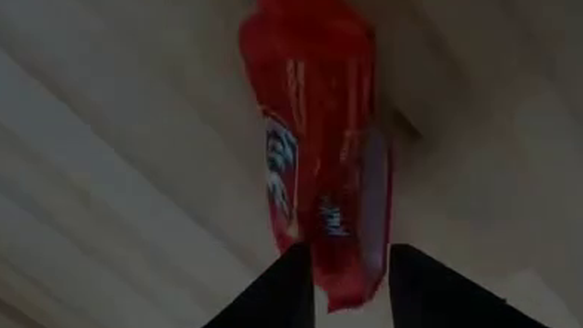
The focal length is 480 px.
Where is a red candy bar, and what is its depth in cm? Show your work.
Position in the image: (306, 39)
Opposite edges: (265, 129), (373, 113)
Apparent span = √((373 − 265)² + (129 − 113)²) = 109 px
True span ≈ 2.2 cm
Depth = focal length × true span / apparent span = 480 × 2.2 / 109 = 9.7 cm
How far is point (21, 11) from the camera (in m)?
0.113
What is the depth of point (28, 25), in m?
0.115
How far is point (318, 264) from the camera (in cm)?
11.0
